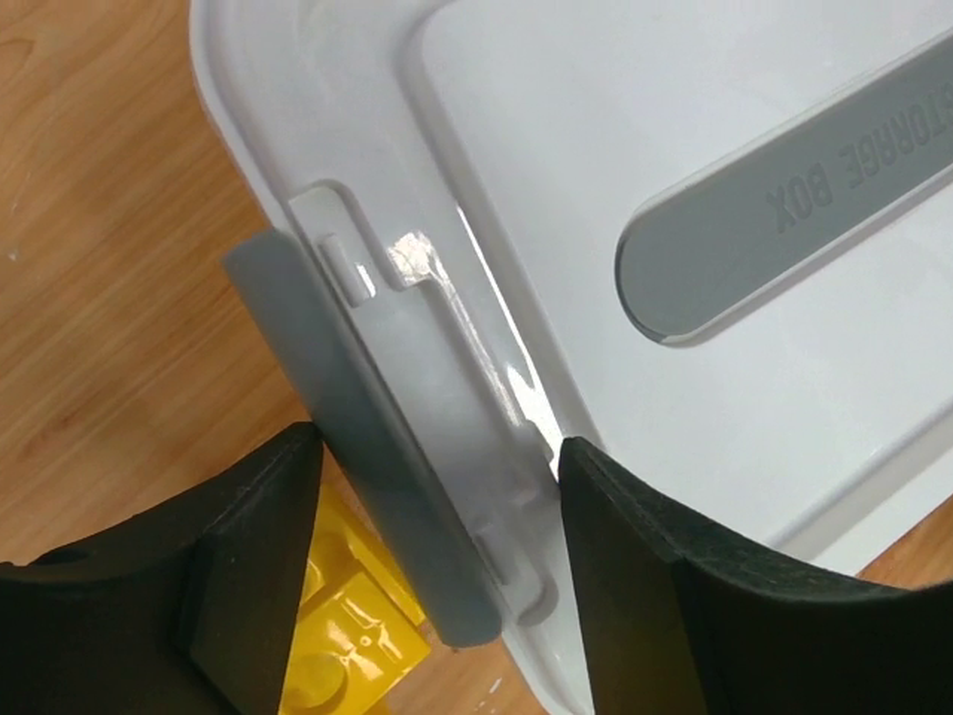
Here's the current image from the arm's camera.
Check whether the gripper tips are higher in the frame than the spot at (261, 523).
yes
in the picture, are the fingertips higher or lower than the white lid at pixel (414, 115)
lower
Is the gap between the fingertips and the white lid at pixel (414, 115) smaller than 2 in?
no
